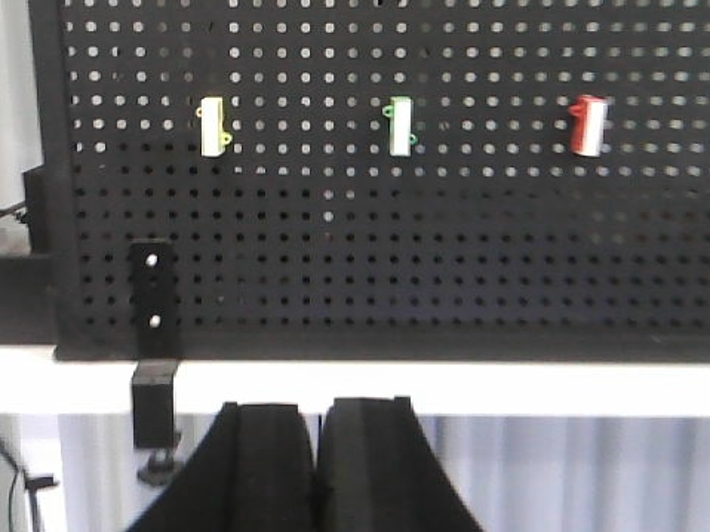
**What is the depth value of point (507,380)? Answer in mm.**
546 millimetres

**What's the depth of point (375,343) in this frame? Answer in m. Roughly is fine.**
0.55 metres

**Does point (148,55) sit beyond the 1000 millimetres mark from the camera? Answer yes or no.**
no

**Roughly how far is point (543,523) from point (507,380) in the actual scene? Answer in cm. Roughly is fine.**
94 centimetres

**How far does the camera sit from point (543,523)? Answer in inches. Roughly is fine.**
54 inches

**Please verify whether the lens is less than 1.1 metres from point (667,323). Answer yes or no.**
yes

